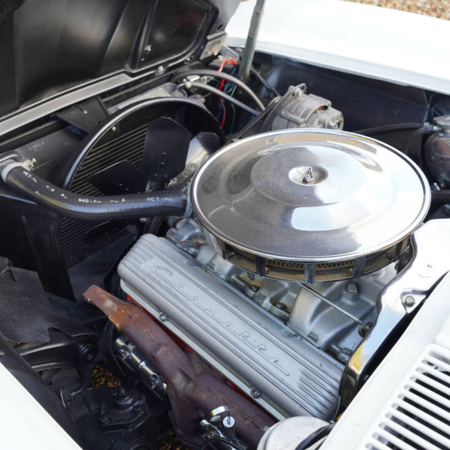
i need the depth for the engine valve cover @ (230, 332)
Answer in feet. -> 4.3
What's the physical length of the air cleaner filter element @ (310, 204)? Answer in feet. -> 1.2
